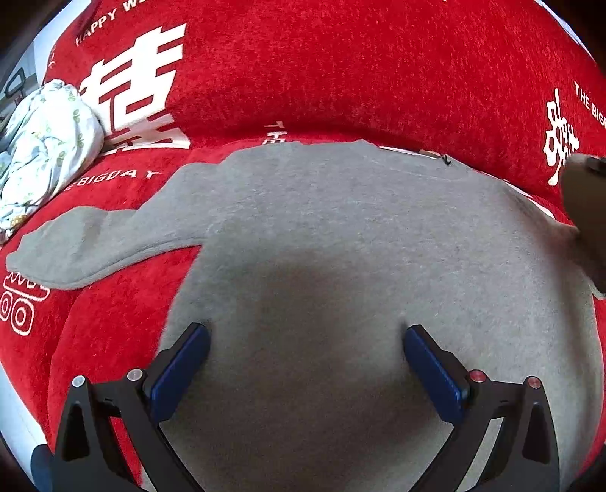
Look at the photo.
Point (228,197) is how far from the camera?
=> Roughly 18.2 centimetres.
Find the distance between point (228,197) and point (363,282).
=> 12.7 centimetres or so.
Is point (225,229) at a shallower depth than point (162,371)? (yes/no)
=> No
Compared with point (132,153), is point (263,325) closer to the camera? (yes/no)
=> Yes
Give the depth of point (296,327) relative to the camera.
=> Depth: 11.4 centimetres.
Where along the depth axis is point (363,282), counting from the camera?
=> I'd estimate 12.9 centimetres.
